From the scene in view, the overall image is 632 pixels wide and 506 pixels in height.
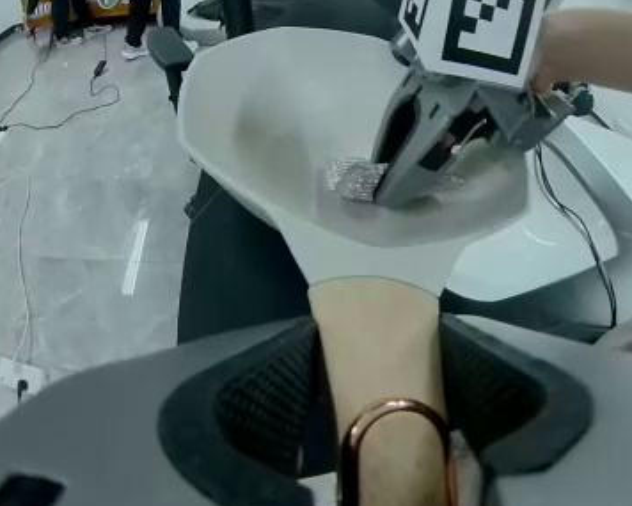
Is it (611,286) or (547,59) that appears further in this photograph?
(611,286)

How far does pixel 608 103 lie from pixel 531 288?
189.56 inches

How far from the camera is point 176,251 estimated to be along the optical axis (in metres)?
1.06

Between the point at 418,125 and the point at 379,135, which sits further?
the point at 379,135

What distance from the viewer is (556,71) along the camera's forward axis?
0.11 m

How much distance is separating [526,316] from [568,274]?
0.11 meters

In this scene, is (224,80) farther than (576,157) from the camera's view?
No

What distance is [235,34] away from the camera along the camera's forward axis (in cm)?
31.6

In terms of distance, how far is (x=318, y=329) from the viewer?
103mm

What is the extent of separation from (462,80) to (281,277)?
0.19m

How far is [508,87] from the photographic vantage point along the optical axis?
107 millimetres

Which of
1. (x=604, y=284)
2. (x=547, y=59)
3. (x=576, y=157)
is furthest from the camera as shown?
(x=576, y=157)

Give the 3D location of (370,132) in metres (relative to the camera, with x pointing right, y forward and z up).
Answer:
(0.060, 0.288, 0.141)

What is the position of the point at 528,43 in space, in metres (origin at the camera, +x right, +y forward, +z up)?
(0.109, 0.083, 0.107)

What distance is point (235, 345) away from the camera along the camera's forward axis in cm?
7.8

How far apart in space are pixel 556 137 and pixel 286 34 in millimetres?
620

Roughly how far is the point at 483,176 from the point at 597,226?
315 mm

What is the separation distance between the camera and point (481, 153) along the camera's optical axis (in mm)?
206

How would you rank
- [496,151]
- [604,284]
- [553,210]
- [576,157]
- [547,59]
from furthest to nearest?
1. [576,157]
2. [553,210]
3. [604,284]
4. [496,151]
5. [547,59]

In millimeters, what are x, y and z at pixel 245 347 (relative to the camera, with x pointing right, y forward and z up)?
(-20, 77, -26)

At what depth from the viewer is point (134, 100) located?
4.633 ft

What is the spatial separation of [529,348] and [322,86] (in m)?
0.32

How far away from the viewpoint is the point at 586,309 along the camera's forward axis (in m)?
0.21
